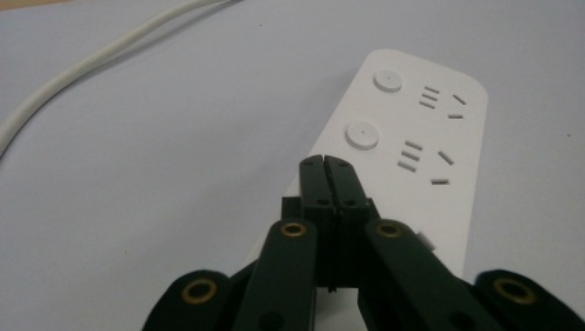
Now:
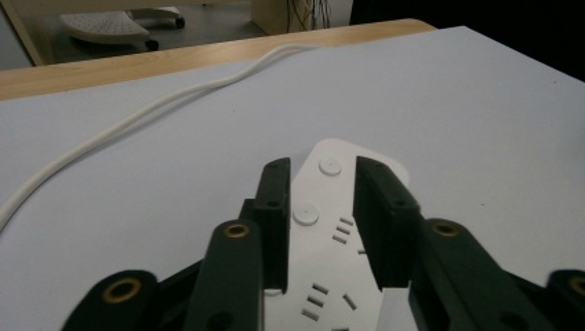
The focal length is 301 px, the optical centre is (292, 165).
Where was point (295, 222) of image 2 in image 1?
[351, 146]
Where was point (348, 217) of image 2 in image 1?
[415, 140]
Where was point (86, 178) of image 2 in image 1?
[92, 100]
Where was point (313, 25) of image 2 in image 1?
out of view
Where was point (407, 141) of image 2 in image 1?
[471, 60]
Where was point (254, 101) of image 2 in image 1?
[283, 14]
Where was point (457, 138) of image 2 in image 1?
[532, 58]
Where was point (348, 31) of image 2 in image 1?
out of view
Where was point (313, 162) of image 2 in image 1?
[366, 75]
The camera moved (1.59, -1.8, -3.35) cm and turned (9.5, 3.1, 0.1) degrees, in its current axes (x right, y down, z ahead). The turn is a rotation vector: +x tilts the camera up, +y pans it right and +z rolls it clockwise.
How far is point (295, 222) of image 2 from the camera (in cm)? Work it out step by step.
Same point in image 1: (351, 146)
Lens distortion: small
With the camera's turn undone = (351, 146) rotated by (-9.5, -3.1, -0.1) degrees = (334, 196)
Parallax in x = 334 - 295 = 39 px
Pixels from centre = 334 - 292 = 42 px
Depth = (focal length · move right - pixels from centre · move ahead) / parallax = (301 · 1.59 - 42 · (-3.35)) / 39 = (478.59 - (-140.7)) / 39 = 619.29 / 39 = 15.9 cm
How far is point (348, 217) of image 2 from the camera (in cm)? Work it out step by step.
Same point in image 1: (415, 140)
Lens distortion: small
With the camera's turn undone = (415, 140) rotated by (-9.5, -3.1, -0.1) degrees = (396, 190)
Parallax in x = 396 - 348 = 48 px
Pixels from centre = 396 - 292 = 104 px
Depth = (focal length · move right - pixels from centre · move ahead) / parallax = (301 · 1.59 - 104 · (-3.35)) / 48 = (478.59 - (-348.4)) / 48 = 826.99 / 48 = 17.2 cm
